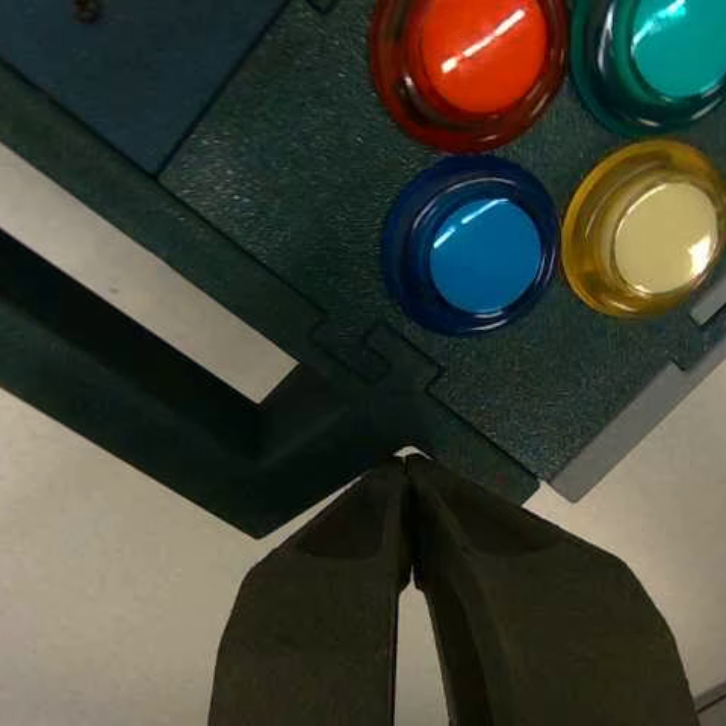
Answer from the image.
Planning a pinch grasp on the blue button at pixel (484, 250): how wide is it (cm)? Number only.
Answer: 2.0
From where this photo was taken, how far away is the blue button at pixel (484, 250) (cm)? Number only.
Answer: 11.2
